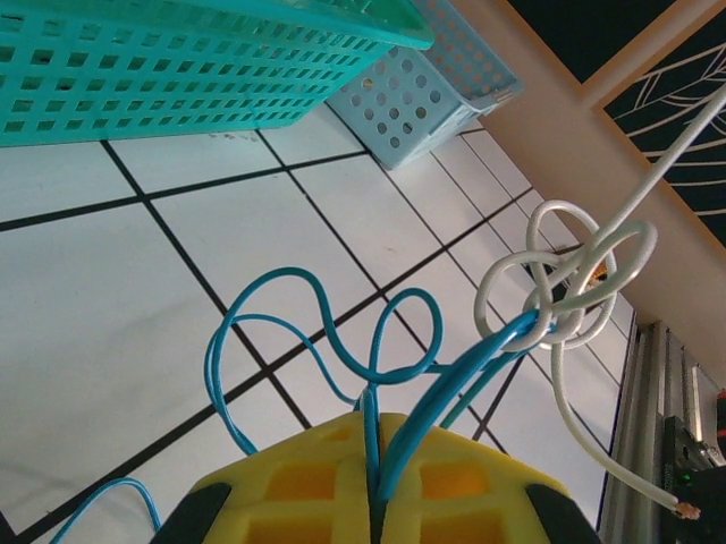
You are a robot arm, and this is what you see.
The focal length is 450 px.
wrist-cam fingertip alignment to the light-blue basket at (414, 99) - Right by 36 mm, then up by 42 mm.
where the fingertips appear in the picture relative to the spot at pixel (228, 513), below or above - Above.
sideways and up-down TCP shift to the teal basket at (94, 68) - Left by 95 mm, then up by 68 mm.
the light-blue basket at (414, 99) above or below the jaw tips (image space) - Above.
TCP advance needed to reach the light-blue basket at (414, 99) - 279 mm.
